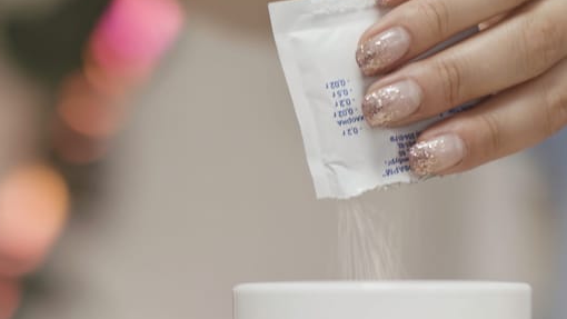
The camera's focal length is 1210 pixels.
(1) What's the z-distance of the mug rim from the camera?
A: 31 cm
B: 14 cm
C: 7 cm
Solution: A
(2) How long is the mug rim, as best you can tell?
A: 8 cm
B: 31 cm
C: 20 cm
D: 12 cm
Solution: A
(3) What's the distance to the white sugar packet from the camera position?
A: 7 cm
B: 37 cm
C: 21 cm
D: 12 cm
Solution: B
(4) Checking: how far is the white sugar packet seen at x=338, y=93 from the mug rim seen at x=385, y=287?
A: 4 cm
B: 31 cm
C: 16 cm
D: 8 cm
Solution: D
